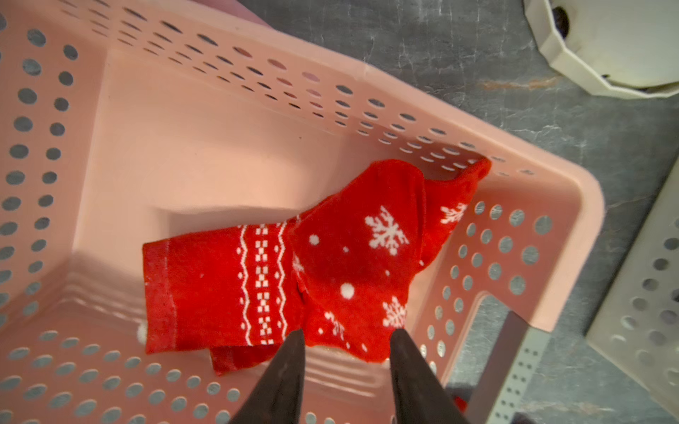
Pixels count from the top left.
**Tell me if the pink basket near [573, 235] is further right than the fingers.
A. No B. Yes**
B.

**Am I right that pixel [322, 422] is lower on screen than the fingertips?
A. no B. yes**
B.

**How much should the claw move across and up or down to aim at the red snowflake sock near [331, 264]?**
left by 0.6 cm; up by 0.6 cm

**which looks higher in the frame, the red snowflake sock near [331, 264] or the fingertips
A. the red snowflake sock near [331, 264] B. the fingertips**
A.

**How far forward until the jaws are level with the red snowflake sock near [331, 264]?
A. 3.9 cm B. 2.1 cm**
A.

